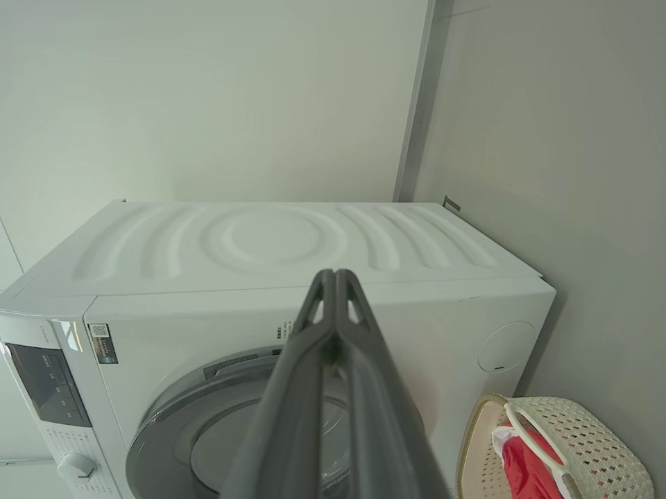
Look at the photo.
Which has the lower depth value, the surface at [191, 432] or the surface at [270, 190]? The surface at [191, 432].
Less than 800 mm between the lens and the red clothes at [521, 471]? Yes.
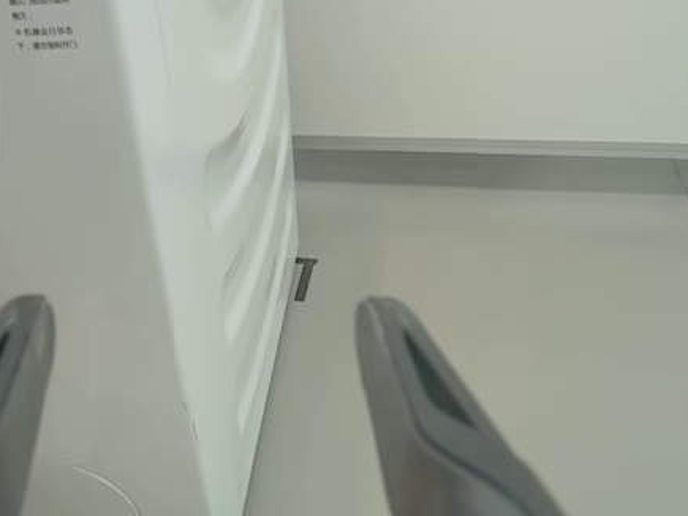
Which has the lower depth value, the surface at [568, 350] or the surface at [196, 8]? The surface at [196, 8].
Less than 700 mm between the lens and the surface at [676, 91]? No.
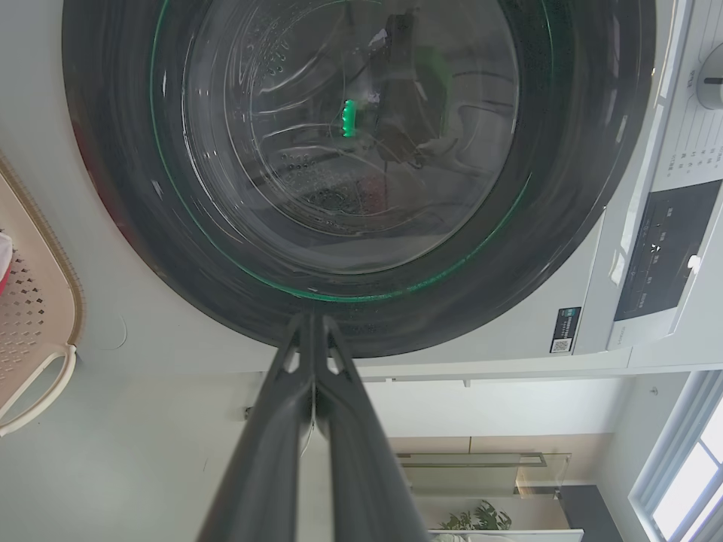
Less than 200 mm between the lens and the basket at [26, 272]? No.
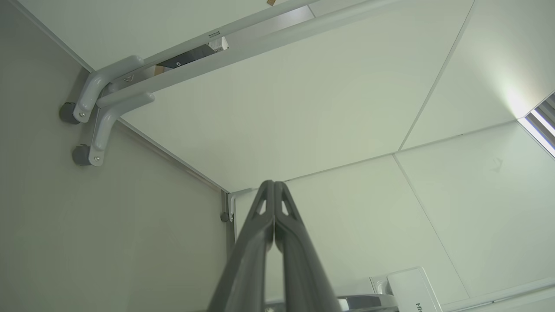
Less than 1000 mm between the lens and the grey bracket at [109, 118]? Yes.
